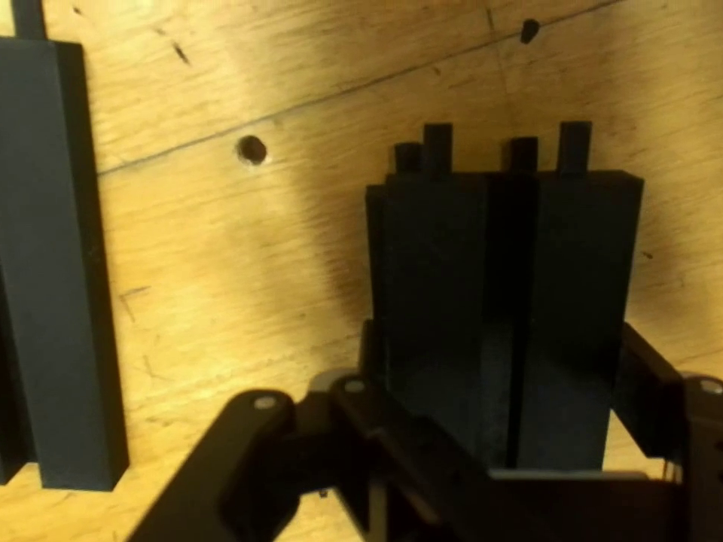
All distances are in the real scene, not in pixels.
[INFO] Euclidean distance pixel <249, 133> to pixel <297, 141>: 1.5 cm
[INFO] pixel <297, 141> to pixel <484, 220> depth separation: 3.5 cm
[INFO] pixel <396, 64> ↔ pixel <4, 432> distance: 18.5 cm
